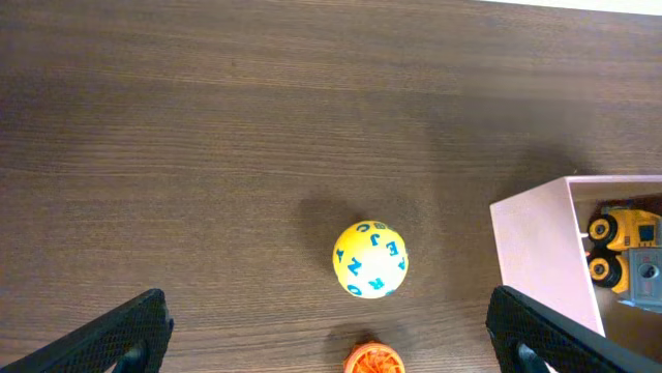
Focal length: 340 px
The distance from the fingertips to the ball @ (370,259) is 180 mm.
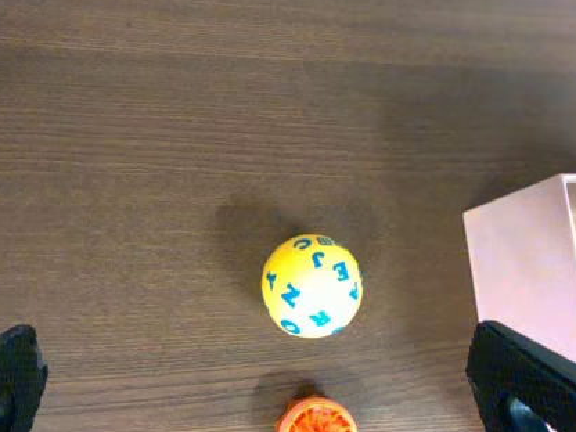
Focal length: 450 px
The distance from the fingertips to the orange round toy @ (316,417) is 227 mm.
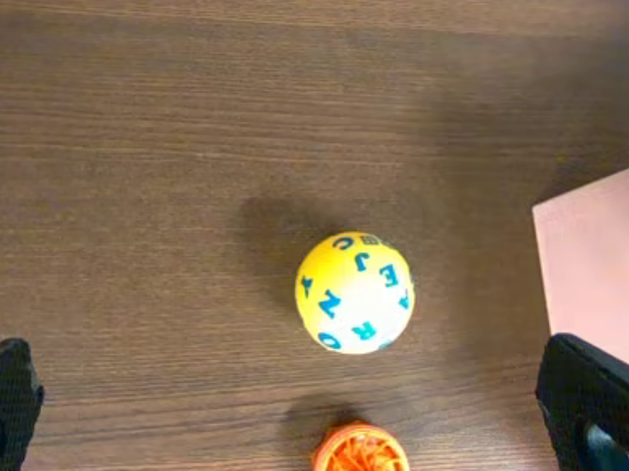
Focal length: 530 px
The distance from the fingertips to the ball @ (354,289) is 179 mm.
